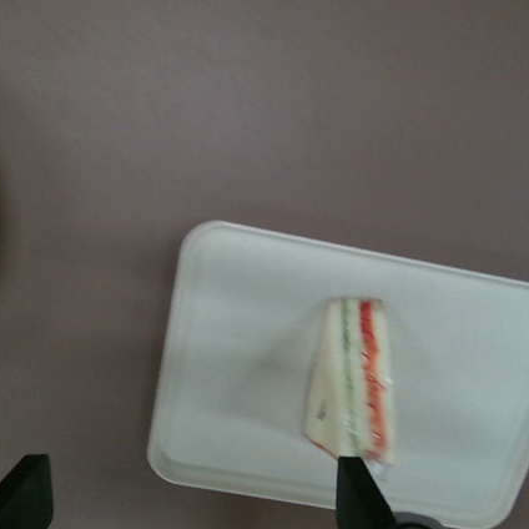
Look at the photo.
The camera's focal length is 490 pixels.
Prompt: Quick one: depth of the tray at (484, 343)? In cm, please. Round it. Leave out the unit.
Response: 46

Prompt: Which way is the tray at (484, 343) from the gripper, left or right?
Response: right

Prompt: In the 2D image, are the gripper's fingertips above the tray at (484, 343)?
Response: no

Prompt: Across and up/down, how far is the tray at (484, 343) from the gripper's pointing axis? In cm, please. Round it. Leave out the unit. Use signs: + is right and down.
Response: 25, 3

